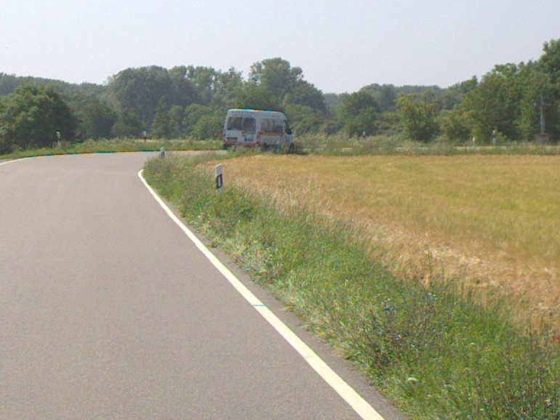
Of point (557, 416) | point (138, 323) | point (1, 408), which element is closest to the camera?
point (557, 416)

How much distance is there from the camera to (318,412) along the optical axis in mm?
14008

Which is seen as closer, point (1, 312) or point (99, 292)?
point (1, 312)

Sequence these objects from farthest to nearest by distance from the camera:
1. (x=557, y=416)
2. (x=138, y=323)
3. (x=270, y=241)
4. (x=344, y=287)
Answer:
(x=270, y=241) → (x=344, y=287) → (x=138, y=323) → (x=557, y=416)

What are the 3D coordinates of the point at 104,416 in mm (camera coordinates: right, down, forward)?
(-963, 1125, 13630)

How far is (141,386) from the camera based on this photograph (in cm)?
1527

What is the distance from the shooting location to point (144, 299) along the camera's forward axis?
23545 millimetres

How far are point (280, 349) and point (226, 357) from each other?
45.6 inches

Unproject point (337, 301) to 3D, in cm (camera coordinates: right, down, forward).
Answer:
(50, 79, 2183)

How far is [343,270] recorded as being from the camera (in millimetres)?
23699

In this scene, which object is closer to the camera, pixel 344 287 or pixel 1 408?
pixel 1 408

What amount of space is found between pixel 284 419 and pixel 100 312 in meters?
8.17

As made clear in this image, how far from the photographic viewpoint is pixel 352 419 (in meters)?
13.6

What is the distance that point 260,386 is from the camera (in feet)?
50.7

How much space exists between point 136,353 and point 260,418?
12.9ft

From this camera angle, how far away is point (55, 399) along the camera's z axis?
14370 mm

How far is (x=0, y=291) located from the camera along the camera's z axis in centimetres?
2438

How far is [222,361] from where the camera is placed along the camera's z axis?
56.3ft

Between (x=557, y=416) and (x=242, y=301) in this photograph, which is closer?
(x=557, y=416)

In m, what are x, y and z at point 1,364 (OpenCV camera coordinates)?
(-1.85, 1.02, 16.53)

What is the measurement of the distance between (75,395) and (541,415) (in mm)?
4552

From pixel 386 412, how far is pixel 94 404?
65.4 inches

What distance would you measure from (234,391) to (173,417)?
149 cm
